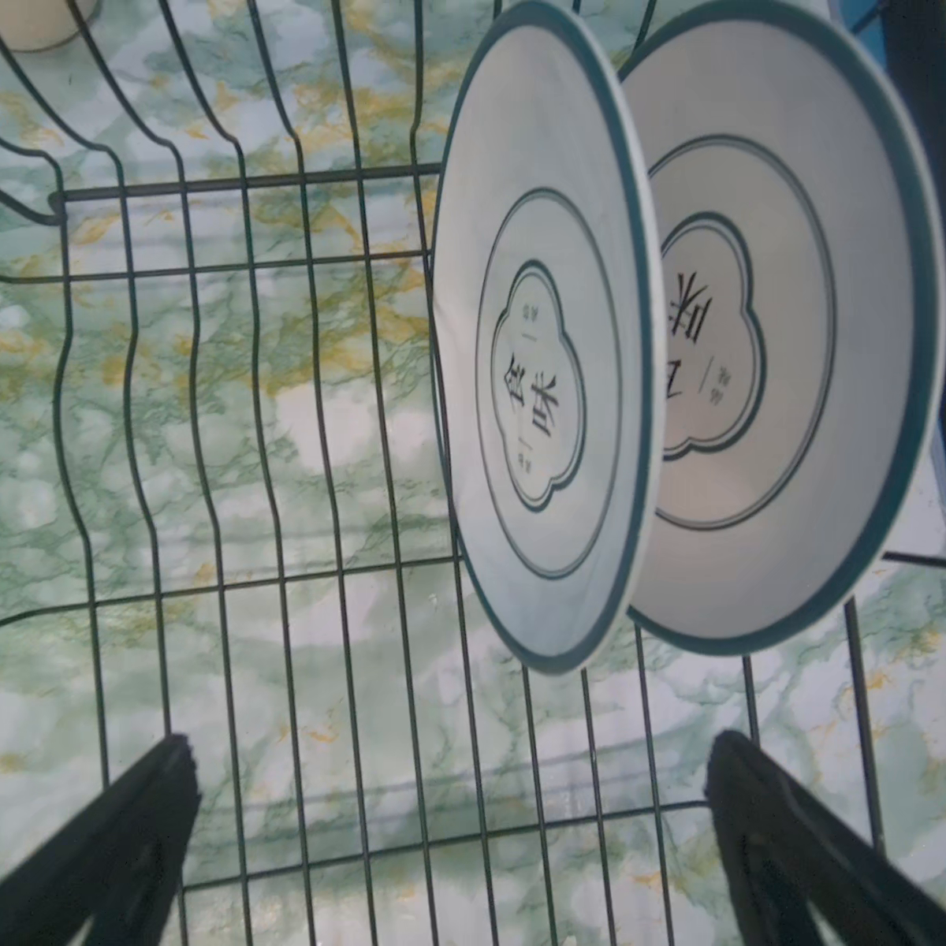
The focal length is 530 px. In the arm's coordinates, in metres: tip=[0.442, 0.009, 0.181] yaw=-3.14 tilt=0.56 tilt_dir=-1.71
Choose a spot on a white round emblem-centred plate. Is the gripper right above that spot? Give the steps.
White round emblem-centred plate: at (547, 251)
Going straight down, the gripper lands at: (411, 610)
Offset right in the picture ≈ 0.032 m
Offset up in the picture ≈ 0.110 m
Picture right, in the arm's axes = (cos(yaw), sin(yaw)) = (cos(-3.14), sin(-3.14)) = (-1.000, -0.002)
Picture up, in the arm's axes = (-sin(yaw), cos(yaw)) = (0.002, -1.000)
Move = offset right · picture right + offset up · picture up = 0.032 · (-1.000, -0.002) + 0.110 · (0.002, -1.000) = (-0.032, -0.110) m
New position = tip + move = (0.442, 0.009) + (-0.032, -0.110) = (0.410, -0.101) m
Distance to move = √((-0.032)² + (-0.110)²) = 0.115 m
Lined up (within 0.02 m)? 0.115 ≥ 0.02, so no
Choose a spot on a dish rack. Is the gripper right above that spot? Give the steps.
Dish rack: at (180, 313)
Going straight down, the gripper lands at: (411, 610)
Offset right in the picture ≈ -0.114 m
Offset up in the picture ≈ 0.132 m
Picture right, in the arm's axes = (cos(yaw), sin(yaw)) = (cos(-3.14), sin(-3.14)) = (-1.000, -0.002)
Picture up, in the arm's axes = (-sin(yaw), cos(yaw)) = (0.002, -1.000)
Move = offset right · picture right + offset up · picture up = -0.114 · (-1.000, -0.002) + 0.132 · (0.002, -1.000) = (0.114, -0.132) m
New position = tip + move = (0.442, 0.009) + (0.114, -0.132) = (0.556, -0.123) m
Distance to move = √(0.114² + (-0.132)²) = 0.174 m
Lined up (within 0.02 m)? 0.174 ≥ 0.02, so no
